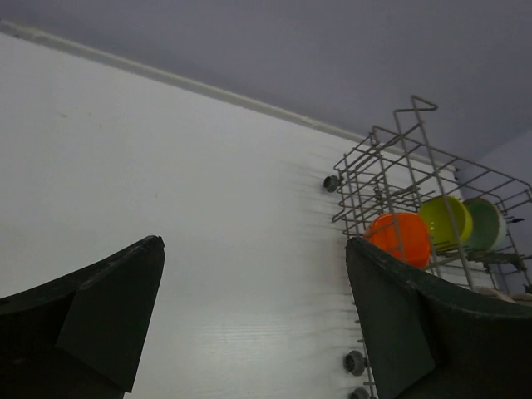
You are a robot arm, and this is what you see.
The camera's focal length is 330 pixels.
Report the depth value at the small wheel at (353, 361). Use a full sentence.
From where the picture was taken, the small wheel at (353, 361) is about 496 millimetres away.
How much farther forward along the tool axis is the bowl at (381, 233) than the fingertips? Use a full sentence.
The along-axis distance from the fingertips to the bowl at (381, 233) works out to 208 millimetres.
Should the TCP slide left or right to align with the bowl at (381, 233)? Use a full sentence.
The side of the gripper that the bowl at (381, 233) is on is the right.
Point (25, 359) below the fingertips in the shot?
Yes.
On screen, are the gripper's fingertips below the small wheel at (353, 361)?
No.
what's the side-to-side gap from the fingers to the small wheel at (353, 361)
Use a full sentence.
The off-center distance of the small wheel at (353, 361) from the gripper centerline is 137 millimetres right.
